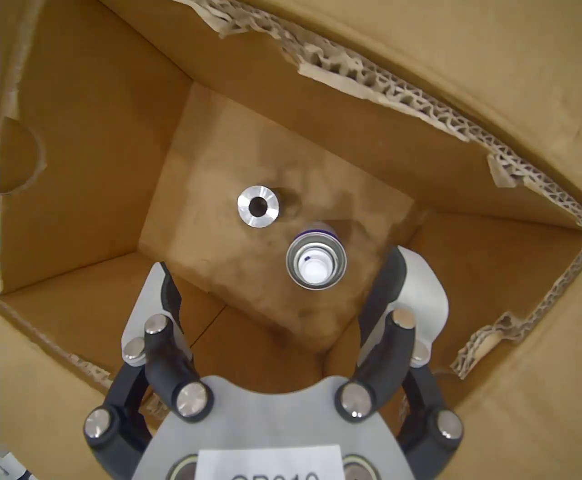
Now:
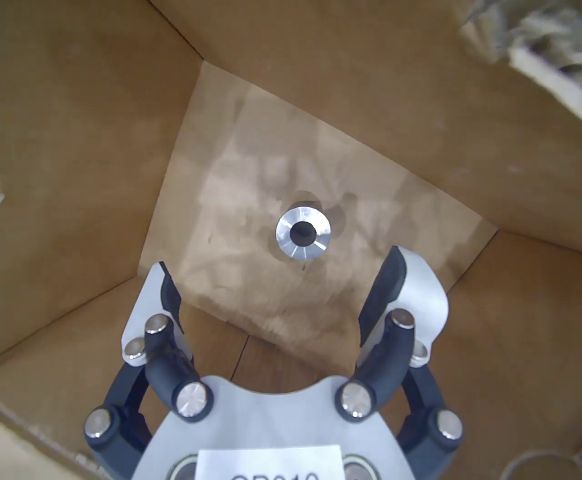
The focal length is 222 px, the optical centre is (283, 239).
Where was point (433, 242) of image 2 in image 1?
[376, 220]
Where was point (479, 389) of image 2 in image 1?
hidden
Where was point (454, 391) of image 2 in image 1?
hidden
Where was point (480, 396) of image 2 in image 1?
hidden
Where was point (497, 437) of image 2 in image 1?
hidden
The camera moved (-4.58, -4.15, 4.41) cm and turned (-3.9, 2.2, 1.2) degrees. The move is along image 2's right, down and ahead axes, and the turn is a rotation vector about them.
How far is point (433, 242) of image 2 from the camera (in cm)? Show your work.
Match in image 1: (376, 220)
Lens distortion: too large to triangulate
Estimated depth ~ 19.6 cm
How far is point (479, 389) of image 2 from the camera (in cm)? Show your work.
Match in image 1: hidden, so can't triangulate
Estimated depth ~ 13.9 cm
